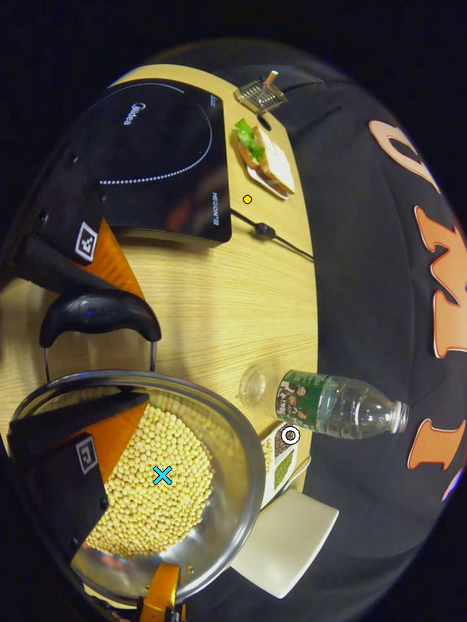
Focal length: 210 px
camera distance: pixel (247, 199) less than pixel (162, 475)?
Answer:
no
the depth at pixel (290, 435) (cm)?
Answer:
30.2 centimetres
